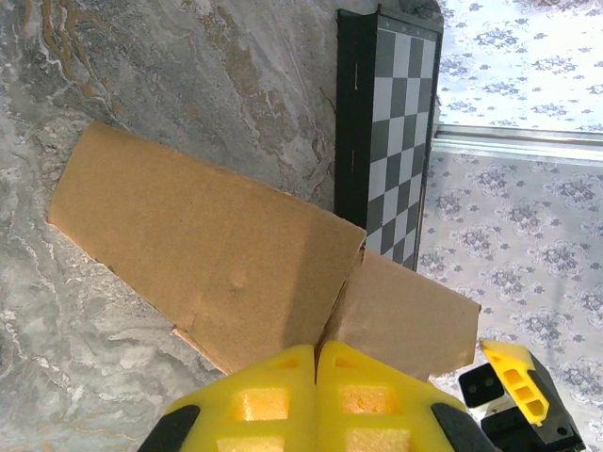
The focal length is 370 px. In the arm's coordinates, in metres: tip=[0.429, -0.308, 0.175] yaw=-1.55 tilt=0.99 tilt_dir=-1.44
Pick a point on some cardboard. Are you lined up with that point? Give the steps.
Cardboard: at (239, 261)
Where the gripper would land if lowered straight down: (219, 322)
Offset right in the picture ~ 0.011 m
Offset up in the picture ~ 0.016 m
Picture right, in the arm's axes = (cos(yaw), sin(yaw)) = (cos(-1.55), sin(-1.55)) = (0.021, -1.000)
Picture up, in the arm's axes = (-sin(yaw), cos(yaw)) = (1.000, 0.021)
Move = offset right * picture right + offset up * picture up = 0.011 * (0.021, -1.000) + 0.016 * (1.000, 0.021) = (0.016, -0.011) m
Goal = tip + move = (0.429, -0.308) + (0.016, -0.011) = (0.445, -0.319) m
Length of the move = sqrt(0.016**2 + (-0.011)**2) = 0.019 m
Lined up (within 0.02 m)? 0.019 < 0.02, so yes
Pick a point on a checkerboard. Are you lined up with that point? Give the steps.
Checkerboard: at (400, 85)
Where the gripper would land if lowered straight down: (219, 322)
Offset right in the picture ~ 0.335 m
Offset up in the picture ~ 0.069 m
Picture right, in the arm's axes = (cos(yaw), sin(yaw)) = (cos(-1.55), sin(-1.55)) = (0.021, -1.000)
Picture up, in the arm's axes = (-sin(yaw), cos(yaw)) = (1.000, 0.021)
Move = offset right * picture right + offset up * picture up = 0.335 * (0.021, -1.000) + 0.069 * (1.000, 0.021) = (0.076, -0.334) m
Goal = tip + move = (0.429, -0.308) + (0.076, -0.334) = (0.505, -0.642) m
Length of the move = sqrt(0.076**2 + (-0.334)**2) = 0.343 m
Lined up (within 0.02 m)? 0.343 >= 0.02, so no
